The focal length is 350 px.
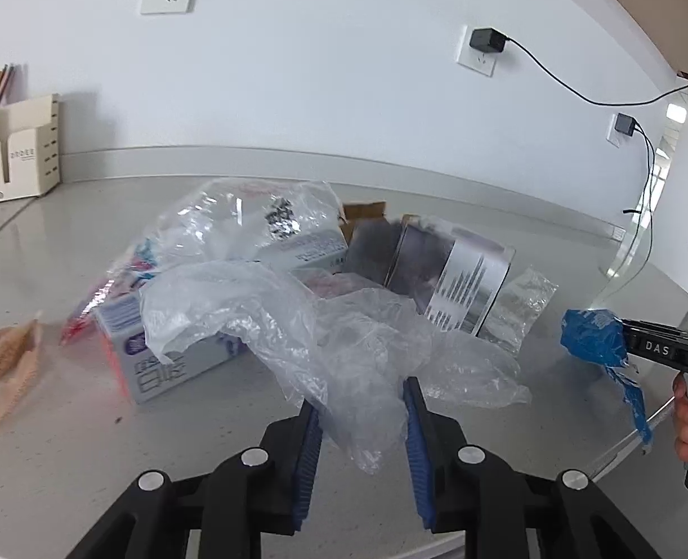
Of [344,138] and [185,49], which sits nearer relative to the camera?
[185,49]

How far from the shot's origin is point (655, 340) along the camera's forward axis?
16.3 cm

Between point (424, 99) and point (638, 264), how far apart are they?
0.783m

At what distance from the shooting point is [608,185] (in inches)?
32.74

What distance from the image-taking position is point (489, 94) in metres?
0.606

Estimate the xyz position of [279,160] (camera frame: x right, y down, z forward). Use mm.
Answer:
(-113, -208, 573)

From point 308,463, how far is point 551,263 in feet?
1.796

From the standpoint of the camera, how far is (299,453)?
0.080 meters

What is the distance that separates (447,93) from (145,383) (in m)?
0.676

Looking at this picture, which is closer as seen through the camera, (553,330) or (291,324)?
(291,324)

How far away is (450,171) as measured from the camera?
684 mm

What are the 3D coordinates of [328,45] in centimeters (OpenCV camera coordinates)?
(-3.2, -39.9, 49.3)

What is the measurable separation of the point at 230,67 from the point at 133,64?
172 mm

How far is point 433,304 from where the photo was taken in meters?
0.215

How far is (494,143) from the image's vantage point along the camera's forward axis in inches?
26.48

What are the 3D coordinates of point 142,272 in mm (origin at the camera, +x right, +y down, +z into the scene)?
(-116, -6, 176)

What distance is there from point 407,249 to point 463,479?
0.567 feet

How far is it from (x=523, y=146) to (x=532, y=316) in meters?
0.559

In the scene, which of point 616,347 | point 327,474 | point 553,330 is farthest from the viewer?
point 553,330

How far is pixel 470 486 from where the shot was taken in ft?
0.214

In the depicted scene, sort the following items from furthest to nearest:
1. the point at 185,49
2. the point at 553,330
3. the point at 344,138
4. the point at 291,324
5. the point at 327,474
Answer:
the point at 344,138 → the point at 185,49 → the point at 553,330 → the point at 327,474 → the point at 291,324

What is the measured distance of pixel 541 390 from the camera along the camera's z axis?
0.734 feet
